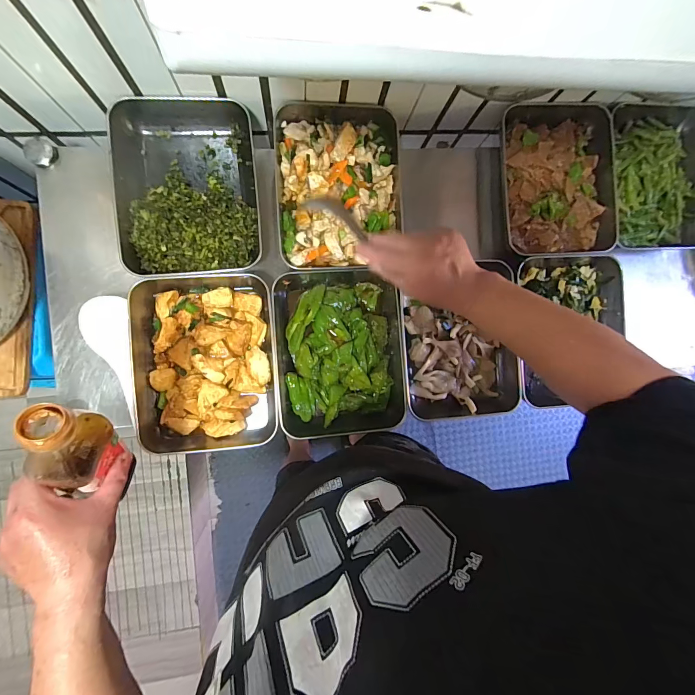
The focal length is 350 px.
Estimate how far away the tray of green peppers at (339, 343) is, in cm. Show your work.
Edges: (332, 269), (332, 436)
Real span ≈ 26.6 cm
Span in the image = 436 − 269 = 167 px
Depth = focal length × real span / span in the image = 350 × 26.6 / 167 = 55.7 cm
